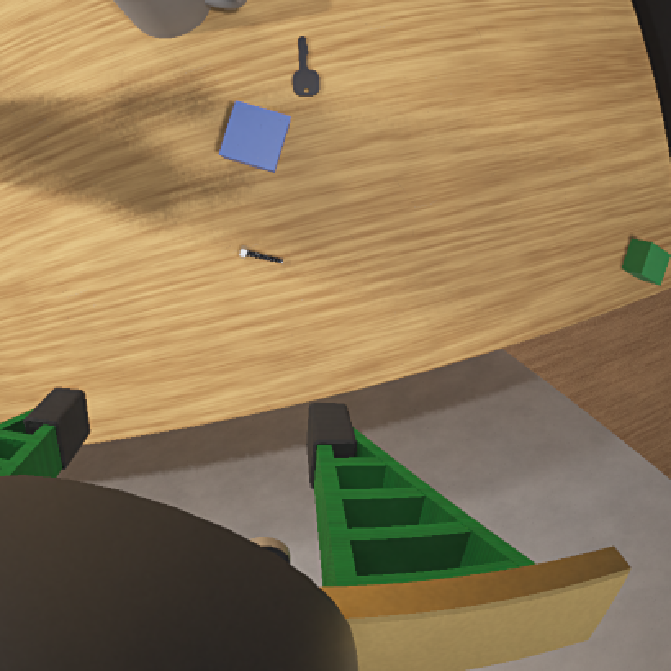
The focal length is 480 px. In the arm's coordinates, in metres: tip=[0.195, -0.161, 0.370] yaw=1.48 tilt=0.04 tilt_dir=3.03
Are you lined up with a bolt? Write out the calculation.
Bolt: at (257, 256)
Where the gripper would land: (256, 254)
Gap right in the picture ≈ 0.000 m
Gap up in the picture ≈ -0.001 m
Picture right, in the arm's axes = (cos(yaw), sin(yaw)) = (cos(1.48), sin(1.48)) = (0.091, 0.996)
Picture up, in the arm's axes = (-sin(yaw), cos(yaw)) = (-0.996, 0.091)
Move = gap right × picture right + gap up × picture up = 0.000 × (0.091, 0.996) + (-0.001) × (-0.996, 0.091) = (0.001, 0.000) m
New position = tip + move = (0.195, -0.161) + (0.001, 0.000) = (0.196, -0.161) m
Length of the move = √(0.001² + 0.000²) = 0.001 m
Lined up (within 0.02 m)? 0.001 < 0.02, so yes
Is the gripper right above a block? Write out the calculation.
Block: at (254, 136)
Where the gripper would land: (256, 254)
Gap right in the picture ≈ -0.003 m
Gap up in the picture ≈ 0.091 m
Picture right, in the arm's axes = (cos(yaw), sin(yaw)) = (cos(1.48), sin(1.48)) = (0.091, 0.996)
Picture up, in the arm's axes = (-sin(yaw), cos(yaw)) = (-0.996, 0.091)
Move = gap right × picture right + gap up × picture up = -0.003 × (0.091, 0.996) + 0.091 × (-0.996, 0.091) = (-0.091, 0.005) m
New position = tip + move = (0.195, -0.161) + (-0.091, 0.005) = (0.104, -0.156) m
Length of the move = √((-0.091)² + 0.005²) = 0.091 m
Lined up (within 0.02 m)? 0.091 ≥ 0.02, so no
